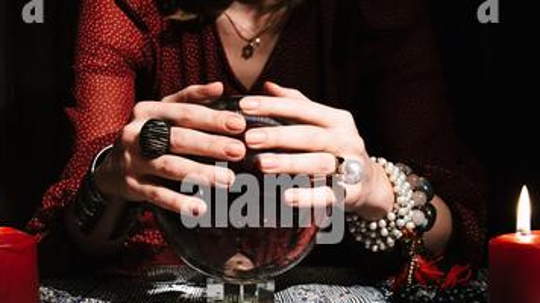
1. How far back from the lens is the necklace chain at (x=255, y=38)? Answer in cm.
116.1 cm
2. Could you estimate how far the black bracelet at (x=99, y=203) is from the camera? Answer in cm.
96.2 cm
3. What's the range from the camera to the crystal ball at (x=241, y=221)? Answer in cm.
82.5 cm
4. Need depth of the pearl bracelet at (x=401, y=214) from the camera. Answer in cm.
96.7 cm
